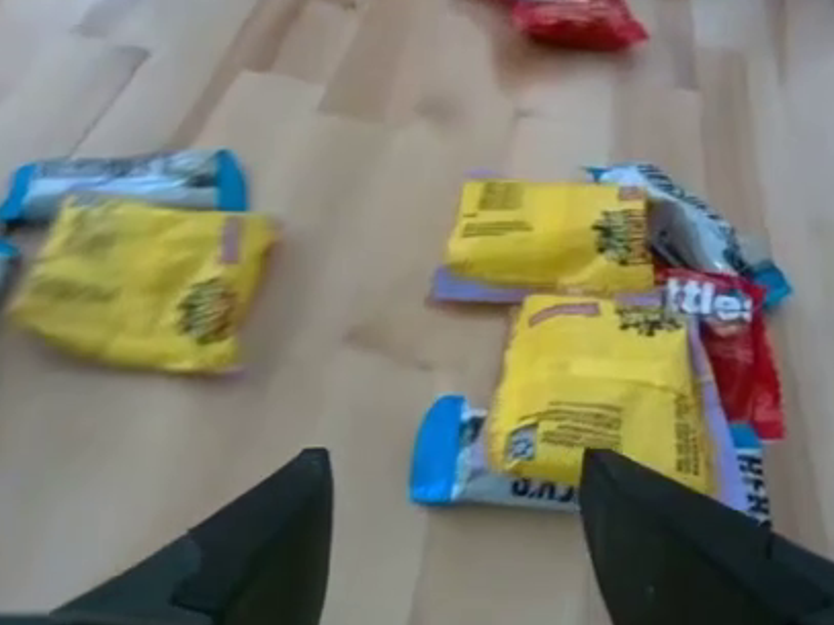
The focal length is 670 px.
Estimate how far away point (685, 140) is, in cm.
31.2
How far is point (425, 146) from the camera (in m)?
0.293
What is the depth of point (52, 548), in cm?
18.3
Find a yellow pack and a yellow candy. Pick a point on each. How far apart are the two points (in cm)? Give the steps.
Yellow pack: pixel (136, 296), depth ≈ 21.5 cm
Yellow candy: pixel (601, 386), depth ≈ 19.4 cm
Gap across the image ≈ 14.7 cm
Depth gap = 21.5 - 19.4 = 2.1 cm
Total distance = √(gap across the image² + depth gap²) = √(14.7² + 2.1²) = 14.8 cm
